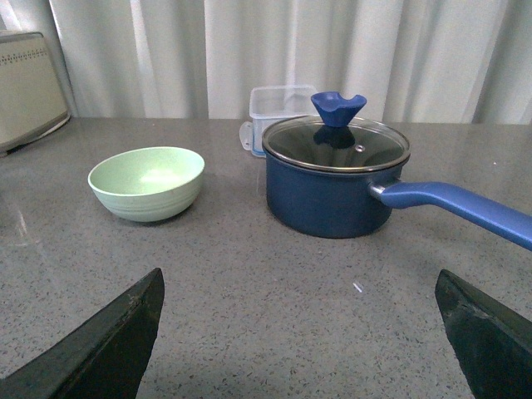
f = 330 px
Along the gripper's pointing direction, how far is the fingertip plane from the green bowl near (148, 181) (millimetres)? 327 millimetres.
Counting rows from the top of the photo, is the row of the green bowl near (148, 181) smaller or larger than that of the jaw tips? Smaller.
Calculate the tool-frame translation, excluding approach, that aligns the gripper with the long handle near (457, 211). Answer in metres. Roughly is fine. 0.14 metres to the right / 0.06 metres down.
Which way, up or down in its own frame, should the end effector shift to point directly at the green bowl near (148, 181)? Down.
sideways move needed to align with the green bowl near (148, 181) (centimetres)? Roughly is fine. 17 centimetres to the left.
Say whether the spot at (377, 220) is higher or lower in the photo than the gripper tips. Higher.
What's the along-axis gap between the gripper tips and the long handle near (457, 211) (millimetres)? 144 millimetres.
